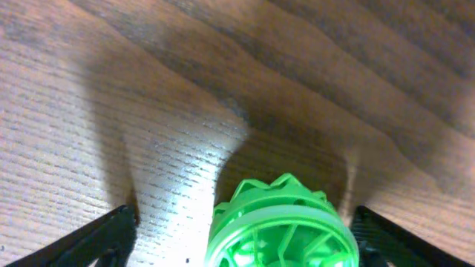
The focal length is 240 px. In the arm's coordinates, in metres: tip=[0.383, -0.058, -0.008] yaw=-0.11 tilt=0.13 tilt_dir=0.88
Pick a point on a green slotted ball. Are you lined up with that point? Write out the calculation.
Green slotted ball: at (282, 227)
Spot straight below the gripper: (236, 218)
Gap right in the picture: about 0.013 m
Gap up in the picture: about 0.012 m, ignoring height (the point only appears below the landing spot because of the viewpoint)
Picture right, in the arm's axes = (cos(yaw), sin(yaw)) = (cos(-0.11), sin(-0.11)) = (0.994, -0.110)
Picture up, in the arm's axes = (-sin(yaw), cos(yaw)) = (0.110, 0.994)
Move = gap right * picture right + gap up * picture up = 0.013 * (0.994, -0.110) + 0.012 * (0.110, 0.994) = (0.014, 0.010) m
Target = tip + move = (0.383, -0.058) + (0.014, 0.010) = (0.397, -0.048) m
Distance to move = sqrt(0.014^2 + 0.010^2) = 0.017 m
Lined up (within 0.02 m)? 0.017 < 0.02, so yes
